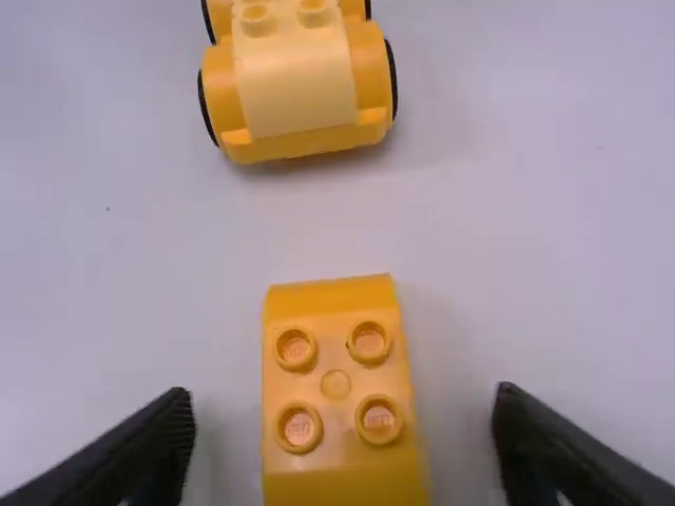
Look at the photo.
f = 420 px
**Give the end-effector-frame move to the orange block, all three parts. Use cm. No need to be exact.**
Left: 0 centimetres, up: 1 centimetre and back: 0 centimetres.

